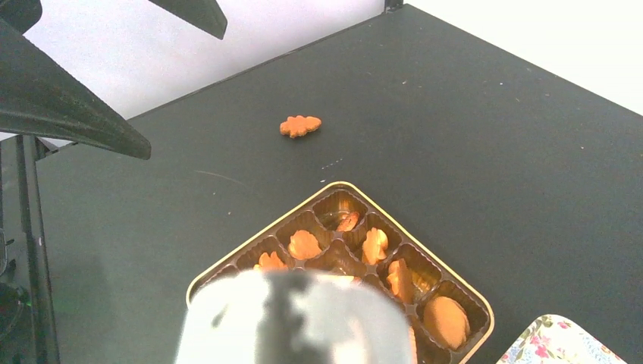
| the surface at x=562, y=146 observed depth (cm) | 41 |
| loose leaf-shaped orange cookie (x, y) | x=301, y=126 |
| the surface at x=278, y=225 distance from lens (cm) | 30 |
